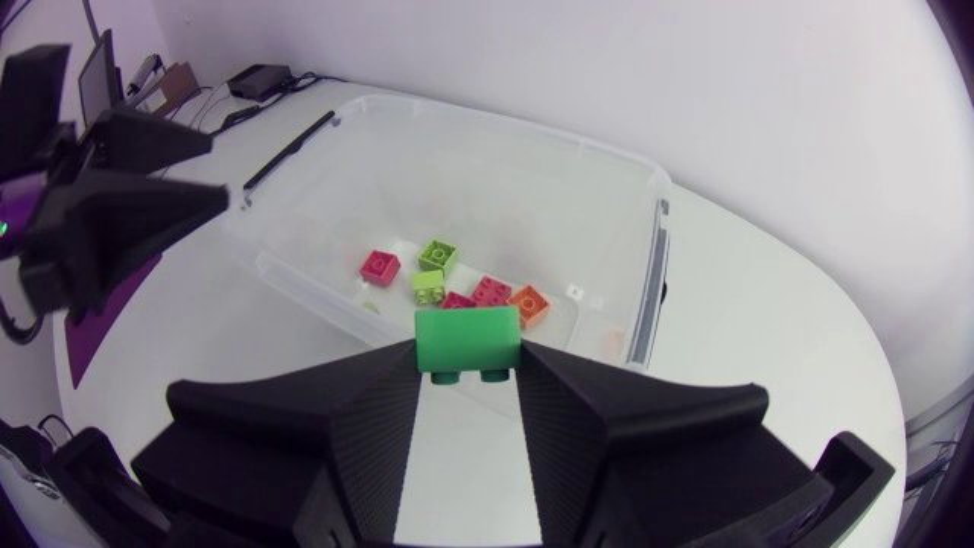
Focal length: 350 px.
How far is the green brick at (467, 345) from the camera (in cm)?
10.3
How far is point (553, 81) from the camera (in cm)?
47.8
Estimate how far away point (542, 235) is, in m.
0.31
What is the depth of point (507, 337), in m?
0.10
